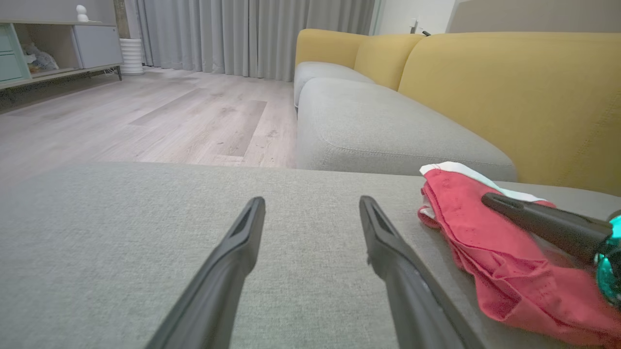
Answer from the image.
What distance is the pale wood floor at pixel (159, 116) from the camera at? The depth is 1.515 metres.
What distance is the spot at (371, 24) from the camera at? The depth is 2.997 metres.
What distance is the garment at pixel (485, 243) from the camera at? The depth is 0.167 metres.
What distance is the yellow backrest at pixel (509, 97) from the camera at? The depth is 0.702 metres.
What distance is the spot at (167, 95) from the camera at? The depth is 1.964 metres.
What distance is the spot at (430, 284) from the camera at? The depth is 0.065 metres.
